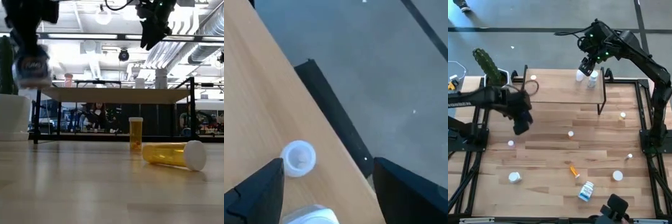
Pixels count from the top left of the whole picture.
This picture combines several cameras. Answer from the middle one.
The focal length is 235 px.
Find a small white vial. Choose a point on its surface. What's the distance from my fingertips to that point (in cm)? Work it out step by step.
Where the fingertips would meet: pixel (332, 167), depth: about 10.9 cm
Small white vial: pixel (299, 157), depth: about 20.9 cm
Ahead = object depth - fingertip depth = 20.9 - 10.9 = 10.0 cm
Right of the fingertips: about -2.0 cm
Down from the fingertips: about 0.8 cm
Total distance = sqrt(ahead^2 + right^2 + down^2) = sqrt(10.0^2 + (-2.0)^2 + 0.8^2) = 10.2 cm
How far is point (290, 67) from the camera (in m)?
0.29
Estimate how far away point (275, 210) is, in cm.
8.7
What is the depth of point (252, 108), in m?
0.27
